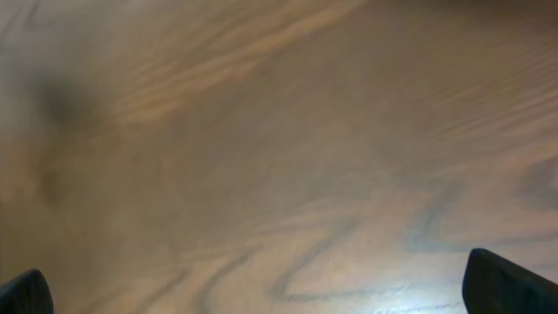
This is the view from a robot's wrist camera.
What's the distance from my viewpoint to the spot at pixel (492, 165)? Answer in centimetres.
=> 33.4 cm from the camera.
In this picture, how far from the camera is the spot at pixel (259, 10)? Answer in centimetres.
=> That's 42.6 cm.
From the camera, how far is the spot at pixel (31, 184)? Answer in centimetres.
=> Close to 57.3 cm.
